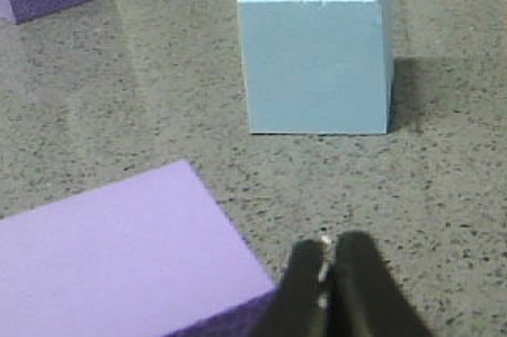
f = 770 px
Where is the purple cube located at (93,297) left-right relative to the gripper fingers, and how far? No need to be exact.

left 2 in

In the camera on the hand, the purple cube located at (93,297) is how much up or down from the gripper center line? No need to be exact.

down 1 in

